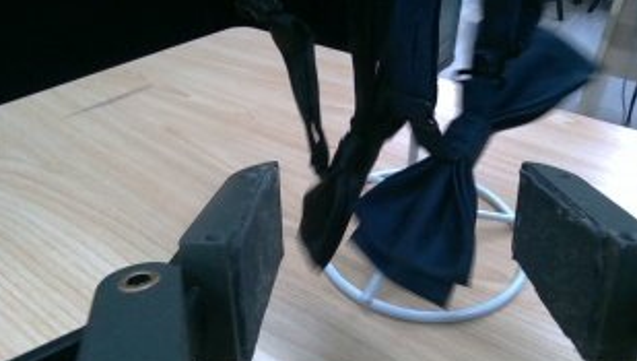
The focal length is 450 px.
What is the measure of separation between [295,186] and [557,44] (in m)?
0.21

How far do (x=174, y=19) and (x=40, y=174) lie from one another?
1066mm

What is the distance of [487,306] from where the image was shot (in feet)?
0.76

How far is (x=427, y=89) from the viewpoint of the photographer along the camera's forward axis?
0.15m

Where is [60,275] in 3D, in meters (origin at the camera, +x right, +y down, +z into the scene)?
(-0.147, 0.054, 0.272)

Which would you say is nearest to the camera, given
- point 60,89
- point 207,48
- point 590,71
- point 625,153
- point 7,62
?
point 590,71

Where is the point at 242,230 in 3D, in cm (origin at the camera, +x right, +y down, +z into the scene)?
(-1.3, 0.8, 7.7)

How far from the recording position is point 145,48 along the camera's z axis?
1268 millimetres

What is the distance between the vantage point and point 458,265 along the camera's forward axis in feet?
0.50

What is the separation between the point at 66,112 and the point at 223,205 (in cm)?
41.7

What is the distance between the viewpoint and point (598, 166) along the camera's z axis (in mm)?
339

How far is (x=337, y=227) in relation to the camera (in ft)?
0.57

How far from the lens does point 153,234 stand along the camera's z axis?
0.30m

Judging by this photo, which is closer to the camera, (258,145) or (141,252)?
(141,252)

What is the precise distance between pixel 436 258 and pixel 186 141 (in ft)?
0.92

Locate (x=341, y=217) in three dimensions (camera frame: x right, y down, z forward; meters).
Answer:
(0.009, 0.014, 0.170)

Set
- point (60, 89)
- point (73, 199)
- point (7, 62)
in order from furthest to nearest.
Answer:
point (7, 62)
point (60, 89)
point (73, 199)

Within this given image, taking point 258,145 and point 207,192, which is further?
point 258,145

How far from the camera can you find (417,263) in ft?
0.53

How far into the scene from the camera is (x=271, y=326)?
0.23 m

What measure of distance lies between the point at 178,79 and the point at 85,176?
0.18 m

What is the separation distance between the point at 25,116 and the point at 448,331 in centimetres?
41.3
